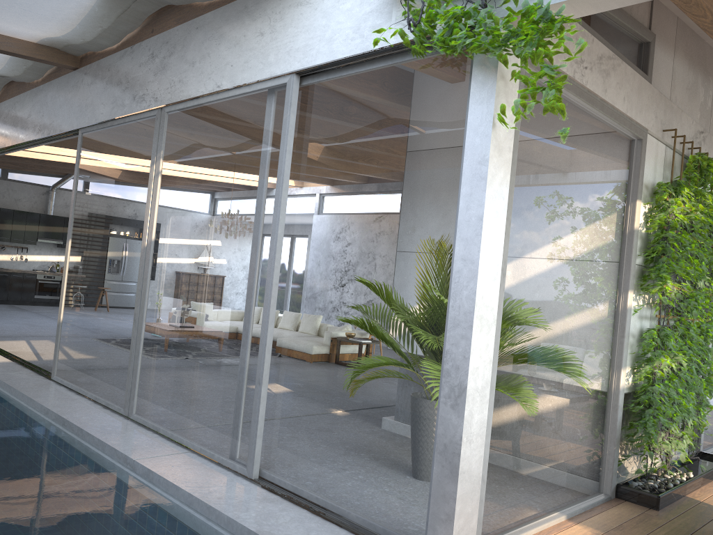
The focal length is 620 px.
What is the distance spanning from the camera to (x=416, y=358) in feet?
10.9

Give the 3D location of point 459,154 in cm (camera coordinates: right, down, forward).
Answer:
(54, -60, 325)

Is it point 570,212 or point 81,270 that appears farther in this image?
point 81,270

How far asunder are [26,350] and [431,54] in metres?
7.35

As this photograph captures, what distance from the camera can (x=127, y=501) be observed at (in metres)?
3.67

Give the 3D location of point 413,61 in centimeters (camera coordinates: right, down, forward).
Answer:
(33, -118, 354)

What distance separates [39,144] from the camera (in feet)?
26.2

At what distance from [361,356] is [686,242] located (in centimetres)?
260

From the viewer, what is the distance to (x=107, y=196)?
608cm

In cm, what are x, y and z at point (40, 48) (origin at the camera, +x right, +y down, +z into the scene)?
(-339, -235, 663)

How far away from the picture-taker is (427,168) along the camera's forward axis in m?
3.40

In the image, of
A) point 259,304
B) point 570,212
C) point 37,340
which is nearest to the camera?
point 570,212

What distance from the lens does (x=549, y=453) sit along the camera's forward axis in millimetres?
3748

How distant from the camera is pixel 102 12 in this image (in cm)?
564

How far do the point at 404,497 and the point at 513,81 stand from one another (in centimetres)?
224

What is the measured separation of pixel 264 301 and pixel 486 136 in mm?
1901

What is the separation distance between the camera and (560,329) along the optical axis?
376 cm

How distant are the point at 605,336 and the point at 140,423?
3744 millimetres

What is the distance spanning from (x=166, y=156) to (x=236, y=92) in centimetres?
108

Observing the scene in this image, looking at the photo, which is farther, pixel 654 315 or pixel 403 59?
pixel 654 315

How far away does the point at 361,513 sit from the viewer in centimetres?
351

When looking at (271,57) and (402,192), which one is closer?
(402,192)

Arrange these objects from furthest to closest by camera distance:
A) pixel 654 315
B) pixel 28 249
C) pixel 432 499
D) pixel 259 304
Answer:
pixel 28 249
pixel 654 315
pixel 259 304
pixel 432 499
